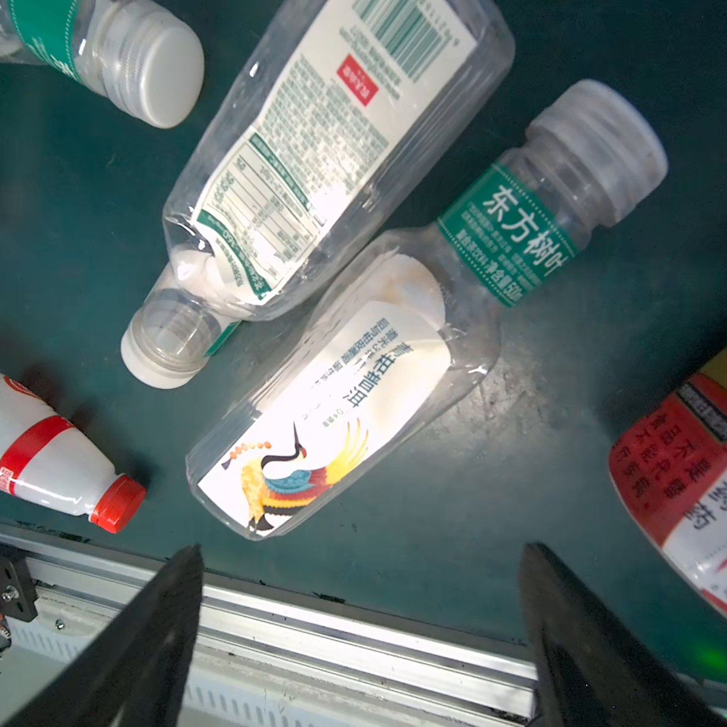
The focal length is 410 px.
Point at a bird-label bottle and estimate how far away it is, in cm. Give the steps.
Position in the image: (397, 349)
Opposite edges: (220, 517), (631, 106)
Apparent size = √((631 − 220)² + (517 − 106)²) = 581 px
Actual size ≈ 19.7 cm
Distance = focal length × actual size / apparent size = 410 × 19.7 / 581 = 13.9 cm
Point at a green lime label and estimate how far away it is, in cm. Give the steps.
Position in the image: (498, 225)
Opposite edges: (466, 191), (544, 278)
Apparent size = √((544 − 466)² + (278 − 191)²) = 117 px
Actual size ≈ 3.6 cm
Distance = focal length × actual size / apparent size = 410 × 3.6 / 117 = 12.6 cm
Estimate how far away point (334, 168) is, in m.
0.13
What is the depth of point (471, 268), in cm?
13.1
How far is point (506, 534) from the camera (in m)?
0.21
